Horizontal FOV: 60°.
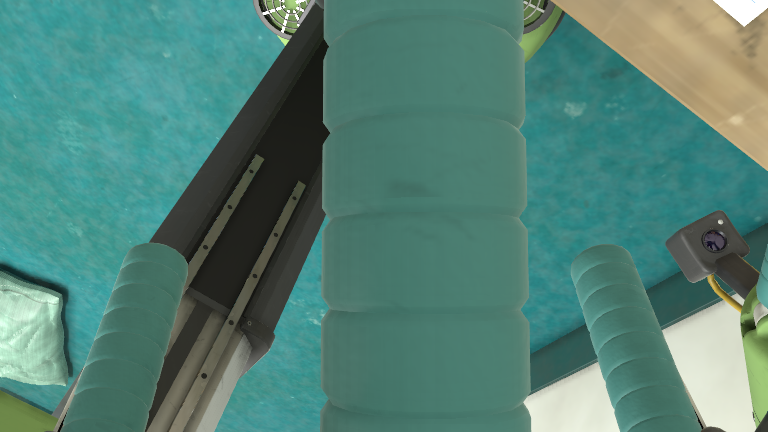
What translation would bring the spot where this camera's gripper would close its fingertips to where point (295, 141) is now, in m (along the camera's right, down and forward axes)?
(-0.109, -0.080, 0.679)

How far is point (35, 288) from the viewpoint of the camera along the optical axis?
93.20 inches

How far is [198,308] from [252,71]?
1002mm

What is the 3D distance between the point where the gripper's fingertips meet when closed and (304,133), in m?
0.708

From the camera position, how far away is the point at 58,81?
1700mm

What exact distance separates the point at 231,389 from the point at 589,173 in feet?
3.583

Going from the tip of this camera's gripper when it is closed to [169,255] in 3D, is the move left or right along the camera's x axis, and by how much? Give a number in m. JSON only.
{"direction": "left", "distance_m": 0.046}

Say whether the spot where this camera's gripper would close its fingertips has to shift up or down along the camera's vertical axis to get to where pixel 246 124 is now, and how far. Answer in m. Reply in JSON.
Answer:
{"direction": "up", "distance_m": 0.098}

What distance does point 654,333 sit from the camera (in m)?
0.130

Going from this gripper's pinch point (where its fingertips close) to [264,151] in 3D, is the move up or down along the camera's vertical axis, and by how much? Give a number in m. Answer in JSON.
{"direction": "up", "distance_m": 0.064}

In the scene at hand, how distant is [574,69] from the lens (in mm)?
1326

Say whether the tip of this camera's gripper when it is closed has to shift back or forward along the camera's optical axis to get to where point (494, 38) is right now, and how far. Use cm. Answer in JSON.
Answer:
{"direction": "back", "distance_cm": 9.0}

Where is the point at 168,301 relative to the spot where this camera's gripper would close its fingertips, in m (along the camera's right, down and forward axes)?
(-0.045, 0.029, 0.006)

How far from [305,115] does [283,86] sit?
49mm

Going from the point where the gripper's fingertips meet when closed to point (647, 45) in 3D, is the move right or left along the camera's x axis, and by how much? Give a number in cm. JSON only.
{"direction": "right", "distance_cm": 17.1}

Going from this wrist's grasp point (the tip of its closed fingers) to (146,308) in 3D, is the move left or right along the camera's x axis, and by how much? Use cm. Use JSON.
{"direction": "left", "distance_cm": 4.8}

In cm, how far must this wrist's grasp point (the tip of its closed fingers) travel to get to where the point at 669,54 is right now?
36.3

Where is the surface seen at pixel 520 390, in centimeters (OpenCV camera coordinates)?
(0.8, 1.1, 4.0)

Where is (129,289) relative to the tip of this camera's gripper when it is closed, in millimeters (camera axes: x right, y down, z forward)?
(-52, 26, 3)

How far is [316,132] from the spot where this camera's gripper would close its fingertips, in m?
0.719
